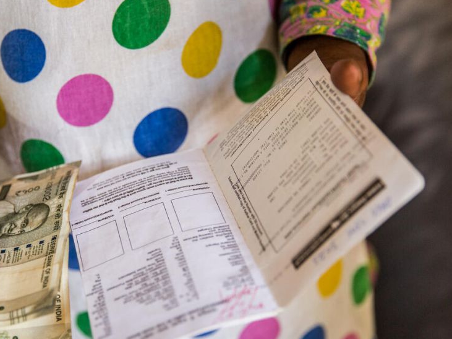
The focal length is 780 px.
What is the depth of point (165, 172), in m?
0.598
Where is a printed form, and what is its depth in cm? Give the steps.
Pixel: (232, 218)
Edges: (88, 304), (382, 133)
Size in pixels = sqrt((382 - 88)**2 + (304 - 133)**2) = 340 px
Physical size ~ 22.7 cm
Depth = focal length * physical size / size in pixels = 780 * 22.7 / 340 = 52.1 cm
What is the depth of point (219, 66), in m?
0.624
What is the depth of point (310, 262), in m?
0.482
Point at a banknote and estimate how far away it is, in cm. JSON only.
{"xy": [20, 250], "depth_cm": 56.7}
